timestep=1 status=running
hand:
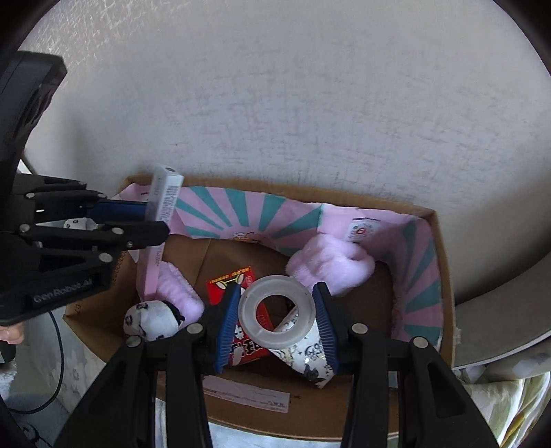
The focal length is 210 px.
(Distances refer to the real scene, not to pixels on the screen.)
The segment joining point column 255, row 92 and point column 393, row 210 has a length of 145 millimeters.
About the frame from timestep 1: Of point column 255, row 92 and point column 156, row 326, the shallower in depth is point column 255, row 92.
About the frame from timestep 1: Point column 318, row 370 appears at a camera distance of 144 millimeters.
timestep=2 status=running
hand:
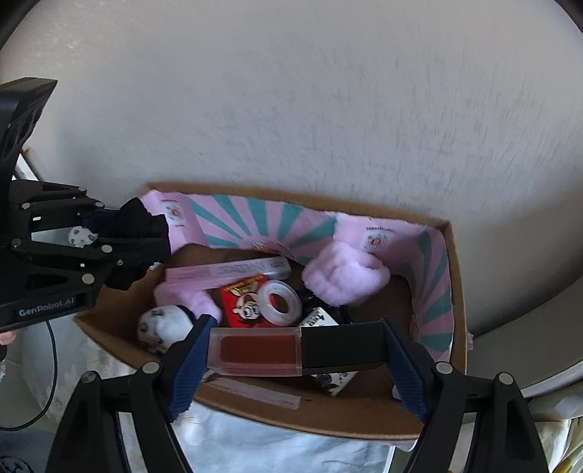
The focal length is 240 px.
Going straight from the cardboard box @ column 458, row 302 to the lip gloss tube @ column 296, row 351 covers 130 millimeters.
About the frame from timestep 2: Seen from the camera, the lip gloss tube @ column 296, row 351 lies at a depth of 91 millimeters.
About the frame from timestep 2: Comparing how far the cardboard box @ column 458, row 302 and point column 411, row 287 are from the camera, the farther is point column 411, row 287.
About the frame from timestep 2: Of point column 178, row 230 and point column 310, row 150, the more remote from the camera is point column 178, row 230.
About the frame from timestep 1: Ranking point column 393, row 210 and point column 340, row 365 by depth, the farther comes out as point column 393, row 210.
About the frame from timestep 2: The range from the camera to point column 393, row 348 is 84 millimeters.
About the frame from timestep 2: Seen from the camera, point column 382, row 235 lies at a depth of 208 millimeters.
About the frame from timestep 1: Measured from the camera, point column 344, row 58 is 88 millimeters away.
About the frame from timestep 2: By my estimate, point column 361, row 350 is 89 millimeters from the camera.
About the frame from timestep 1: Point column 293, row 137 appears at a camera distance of 141 millimeters.
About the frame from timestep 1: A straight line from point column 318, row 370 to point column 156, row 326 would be 143 millimeters long.
